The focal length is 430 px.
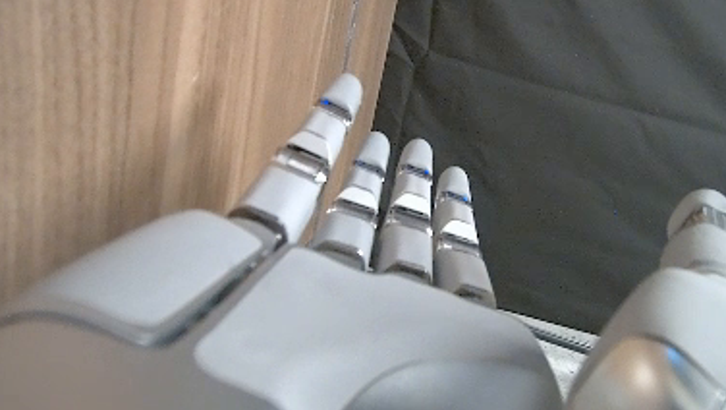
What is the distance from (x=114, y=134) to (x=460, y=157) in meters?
0.58

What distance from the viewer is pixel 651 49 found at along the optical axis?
600mm

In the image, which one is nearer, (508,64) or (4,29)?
(4,29)

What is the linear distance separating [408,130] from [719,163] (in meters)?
0.54

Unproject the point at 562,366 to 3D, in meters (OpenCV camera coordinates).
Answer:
(0.358, 0.268, 0.730)

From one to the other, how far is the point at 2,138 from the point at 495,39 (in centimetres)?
62.8

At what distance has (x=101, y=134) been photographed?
15.5cm

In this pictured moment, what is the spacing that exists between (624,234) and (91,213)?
74.8 centimetres

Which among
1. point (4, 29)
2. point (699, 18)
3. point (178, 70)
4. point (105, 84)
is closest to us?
point (4, 29)

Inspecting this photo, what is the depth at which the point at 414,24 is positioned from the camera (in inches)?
25.49

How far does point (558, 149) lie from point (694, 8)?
303mm

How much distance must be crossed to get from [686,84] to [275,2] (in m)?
0.69

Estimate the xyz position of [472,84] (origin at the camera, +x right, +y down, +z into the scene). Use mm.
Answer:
(175, -179, 655)

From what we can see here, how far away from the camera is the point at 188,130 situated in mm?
201

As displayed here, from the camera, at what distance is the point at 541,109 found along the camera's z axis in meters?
0.65

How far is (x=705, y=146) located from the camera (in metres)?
0.62

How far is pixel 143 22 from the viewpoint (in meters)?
0.16

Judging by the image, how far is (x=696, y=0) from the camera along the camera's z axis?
1.878ft

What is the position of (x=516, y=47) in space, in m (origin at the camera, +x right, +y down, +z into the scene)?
(0.243, -0.231, 0.632)

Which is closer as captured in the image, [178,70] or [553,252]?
[178,70]

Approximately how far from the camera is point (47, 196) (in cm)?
14.3

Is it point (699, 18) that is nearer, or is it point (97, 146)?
point (97, 146)

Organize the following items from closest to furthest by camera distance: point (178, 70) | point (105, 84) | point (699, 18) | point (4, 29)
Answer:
point (4, 29)
point (105, 84)
point (178, 70)
point (699, 18)
